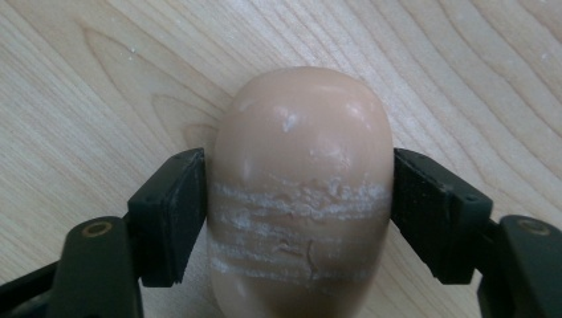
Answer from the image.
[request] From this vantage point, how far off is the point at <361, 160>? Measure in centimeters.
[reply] Approx. 7.2 cm.
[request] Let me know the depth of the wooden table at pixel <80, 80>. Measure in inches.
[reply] Approx. 3.9 in.
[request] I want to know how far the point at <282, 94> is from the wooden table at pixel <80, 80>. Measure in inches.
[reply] Approx. 3.0 in.
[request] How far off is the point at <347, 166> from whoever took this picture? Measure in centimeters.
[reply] Approx. 7.1 cm.
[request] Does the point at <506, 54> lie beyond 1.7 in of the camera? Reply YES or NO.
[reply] YES.
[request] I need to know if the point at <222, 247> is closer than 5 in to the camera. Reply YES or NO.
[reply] YES.
